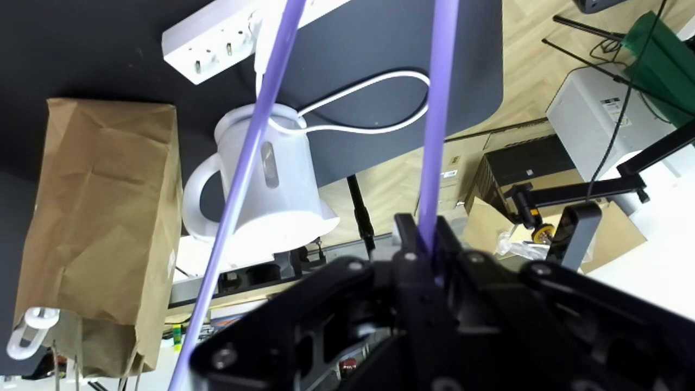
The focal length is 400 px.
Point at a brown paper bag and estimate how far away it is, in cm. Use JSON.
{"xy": [102, 222], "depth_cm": 37.7}
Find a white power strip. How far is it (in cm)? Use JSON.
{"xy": [209, 46], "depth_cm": 41.8}
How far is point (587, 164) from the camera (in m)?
2.025
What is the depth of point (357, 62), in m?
0.531
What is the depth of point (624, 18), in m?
1.664
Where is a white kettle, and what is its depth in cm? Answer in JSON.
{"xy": [292, 187], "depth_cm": 50.7}
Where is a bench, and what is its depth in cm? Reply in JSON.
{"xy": [472, 71], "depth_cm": 60.5}
